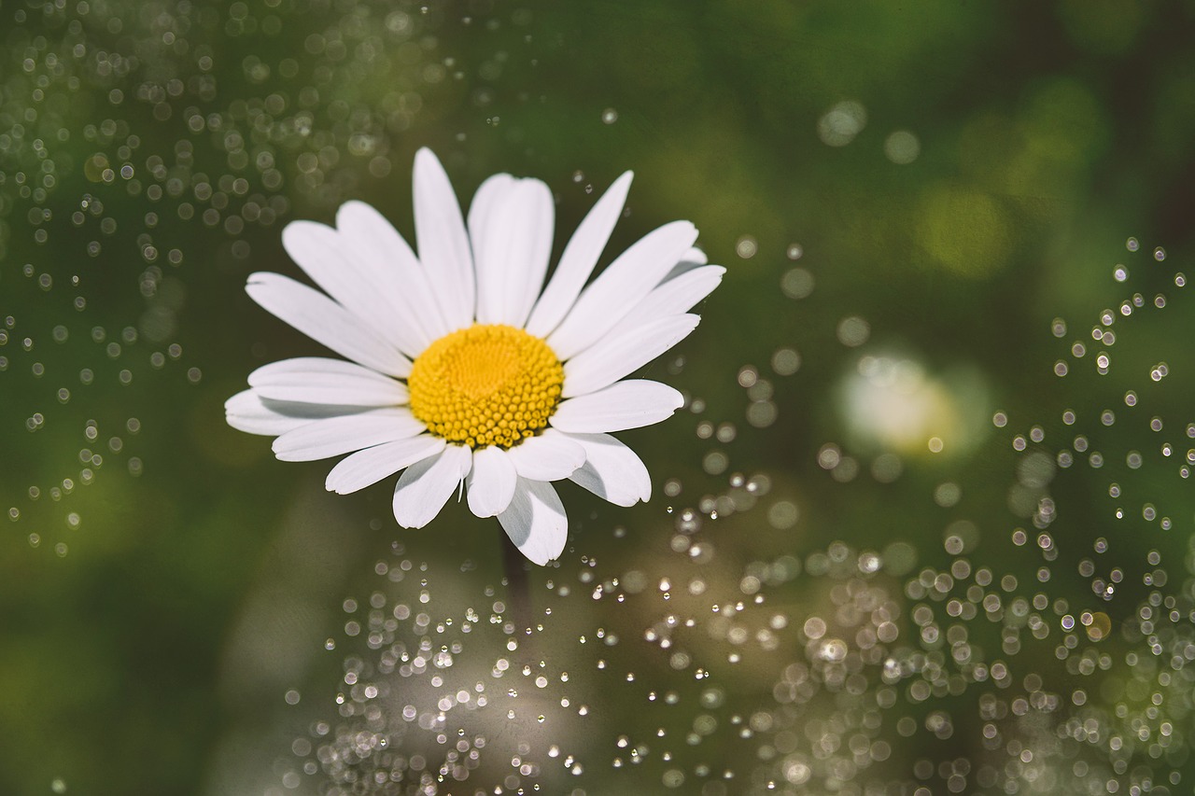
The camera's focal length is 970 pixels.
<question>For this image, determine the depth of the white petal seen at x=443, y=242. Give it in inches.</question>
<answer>About 3.7 in</answer>
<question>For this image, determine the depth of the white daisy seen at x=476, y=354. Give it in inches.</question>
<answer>About 3.5 in</answer>
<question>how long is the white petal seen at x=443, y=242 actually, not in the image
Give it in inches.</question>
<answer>About 0.7 in</answer>
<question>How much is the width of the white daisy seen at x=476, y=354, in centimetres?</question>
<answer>About 4.2 cm</answer>
